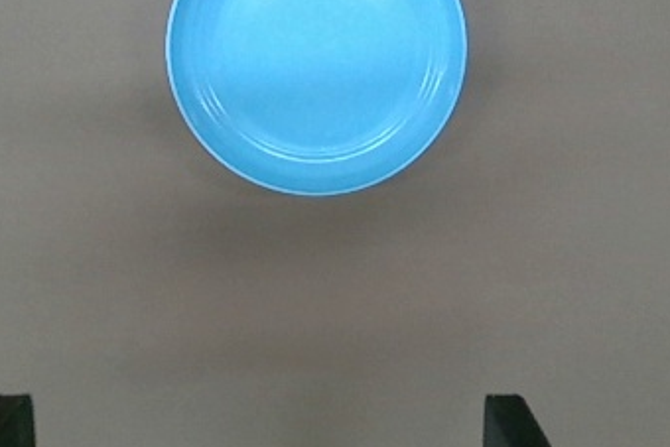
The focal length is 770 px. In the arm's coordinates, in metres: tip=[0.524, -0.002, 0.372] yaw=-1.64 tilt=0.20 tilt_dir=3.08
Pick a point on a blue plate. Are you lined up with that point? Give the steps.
Blue plate: pixel (314, 48)
Going straight down, the gripper lands at: (293, 59)
Offset right in the picture ≈ 0.014 m
Offset up in the picture ≈ 0.008 m
Picture right, in the arm's axes = (cos(yaw), sin(yaw)) = (cos(-1.64), sin(-1.64)) = (-0.069, -0.998)
Picture up, in the arm's axes = (-sin(yaw), cos(yaw)) = (0.998, -0.069)
Move = offset right * picture right + offset up * picture up = 0.014 * (-0.069, -0.998) + 0.008 * (0.998, -0.069) = (0.007, -0.015) m
New position = tip + move = (0.524, -0.002) + (0.007, -0.015) = (0.531, -0.017) m
Distance to move = sqrt(0.007^2 + (-0.015)^2) = 0.017 m
Lined up (within 0.02 m)? 0.017 < 0.02, so yes
